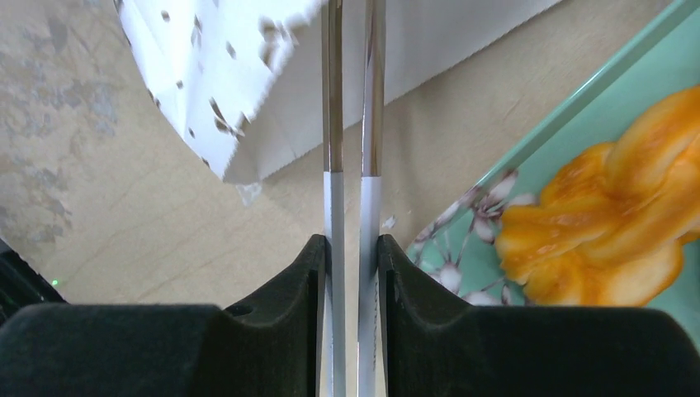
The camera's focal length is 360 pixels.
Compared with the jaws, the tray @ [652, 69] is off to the right.
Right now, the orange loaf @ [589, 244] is 0.099 m from the gripper tips.
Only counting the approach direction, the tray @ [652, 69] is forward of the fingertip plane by 0.055 m.
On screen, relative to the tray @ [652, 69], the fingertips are lower.
